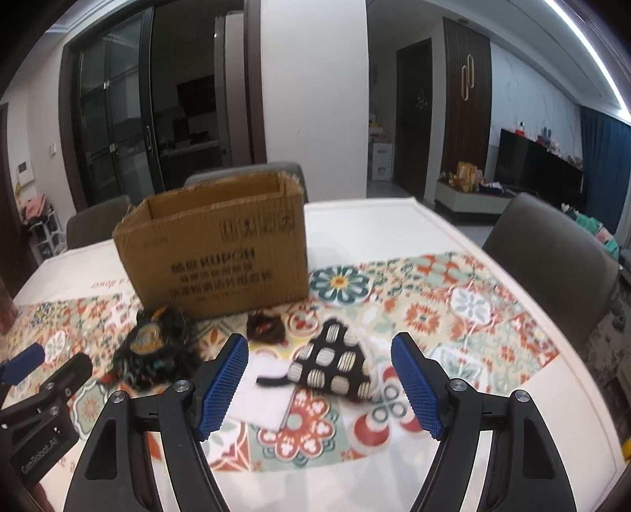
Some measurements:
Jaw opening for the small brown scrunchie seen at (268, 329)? ~4.7 centimeters
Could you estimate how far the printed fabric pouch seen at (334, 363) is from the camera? ~21.0 centimeters
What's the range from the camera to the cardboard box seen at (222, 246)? ~25.1 centimeters
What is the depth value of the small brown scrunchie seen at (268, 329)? ~27.0 centimeters
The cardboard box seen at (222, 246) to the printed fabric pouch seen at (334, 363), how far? ~16.9 centimeters
